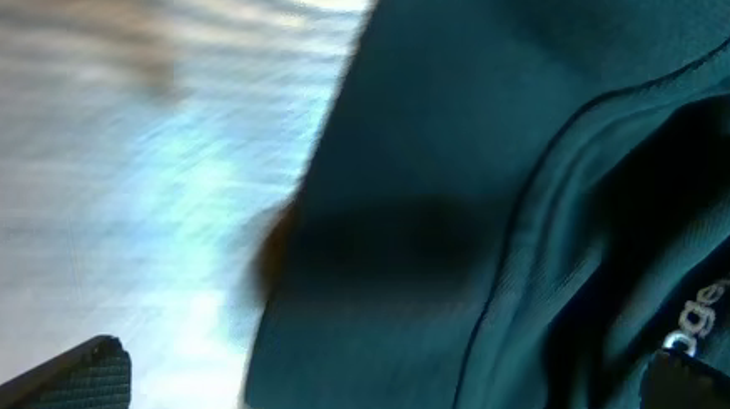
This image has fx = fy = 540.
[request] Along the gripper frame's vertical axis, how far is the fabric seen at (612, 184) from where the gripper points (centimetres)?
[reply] 1.0 centimetres up
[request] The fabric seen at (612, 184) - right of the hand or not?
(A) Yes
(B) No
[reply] A
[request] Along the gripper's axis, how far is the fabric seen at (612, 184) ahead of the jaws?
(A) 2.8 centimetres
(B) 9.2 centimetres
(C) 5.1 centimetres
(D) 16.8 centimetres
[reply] C
